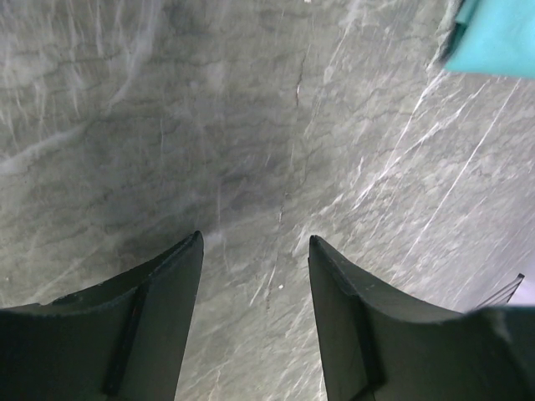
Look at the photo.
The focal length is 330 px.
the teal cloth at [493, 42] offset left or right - 121 mm to the right.
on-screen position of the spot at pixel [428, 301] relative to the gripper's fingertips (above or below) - Below.
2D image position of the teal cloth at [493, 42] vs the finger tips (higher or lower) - Higher.
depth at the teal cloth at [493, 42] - 166 mm.
